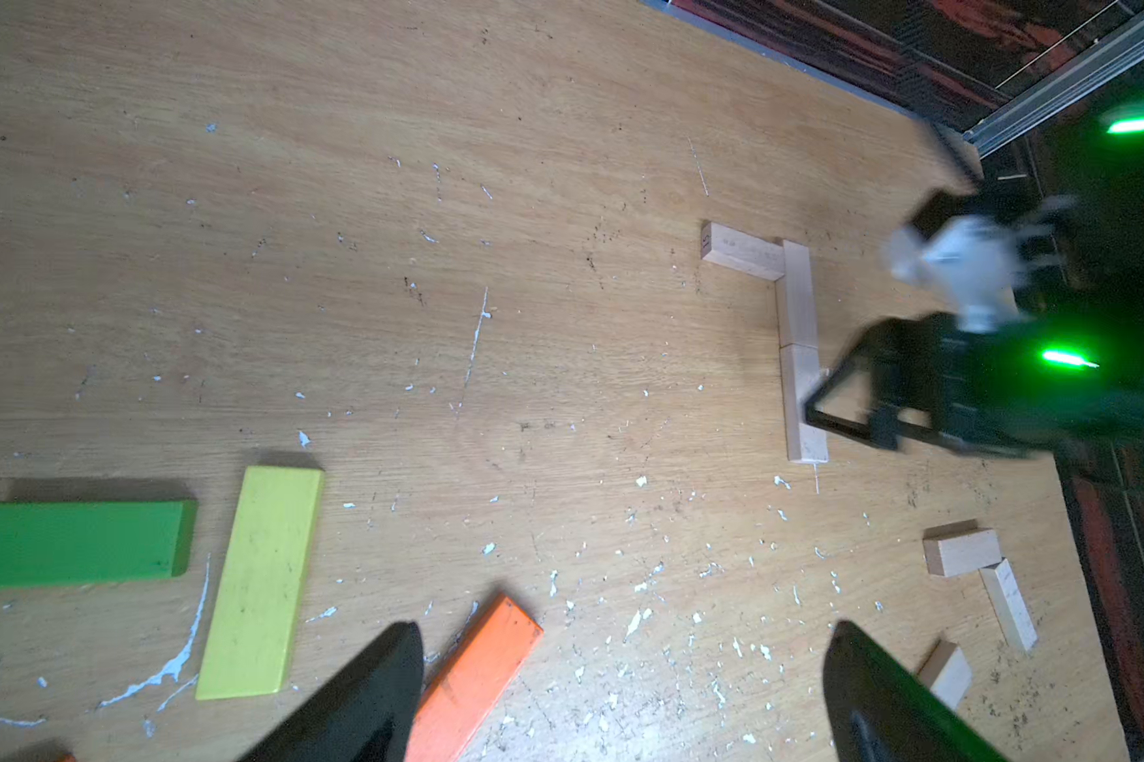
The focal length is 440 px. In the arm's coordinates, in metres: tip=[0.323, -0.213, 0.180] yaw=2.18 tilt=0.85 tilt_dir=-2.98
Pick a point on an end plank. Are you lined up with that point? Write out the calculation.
End plank: pixel (809, 441)
Spot straight below the gripper: (478, 573)
Gap right in the picture ≈ 0.243 m
Gap up in the picture ≈ 0.081 m
Picture right, in the arm's axes = (cos(yaw), sin(yaw)) = (cos(2.18), sin(2.18)) = (-0.572, 0.820)
Picture up, in the arm's axes = (-sin(yaw), cos(yaw)) = (-0.820, -0.572)
Move = gap right · picture right + gap up · picture up = 0.243 · (-0.572, 0.820) + 0.081 · (-0.820, -0.572) = (-0.205, 0.153) m
Target = tip + move = (0.323, -0.213) + (-0.205, 0.153) = (0.118, -0.060) m
Distance to move = √((-0.205)² + 0.153²) = 0.256 m
Lined up (within 0.02 m)? 0.256 ≥ 0.02, so no
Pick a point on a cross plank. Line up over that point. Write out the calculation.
Cross plank: pixel (740, 252)
Spot straight below the gripper: (478, 573)
Gap right in the picture ≈ 0.188 m
Gap up in the picture ≈ 0.224 m
Picture right, in the arm's axes = (cos(yaw), sin(yaw)) = (cos(2.18), sin(2.18)) = (-0.572, 0.820)
Picture up, in the arm's axes = (-sin(yaw), cos(yaw)) = (-0.820, -0.572)
Move = gap right · picture right + gap up · picture up = 0.188 · (-0.572, 0.820) + 0.224 · (-0.820, -0.572) = (-0.291, 0.026) m
Target = tip + move = (0.323, -0.213) + (-0.291, 0.026) = (0.032, -0.187) m
Distance to move = √((-0.291)² + 0.026²) = 0.292 m
Lined up before moving (within 0.02 m)? 0.292 ≥ 0.02, so no
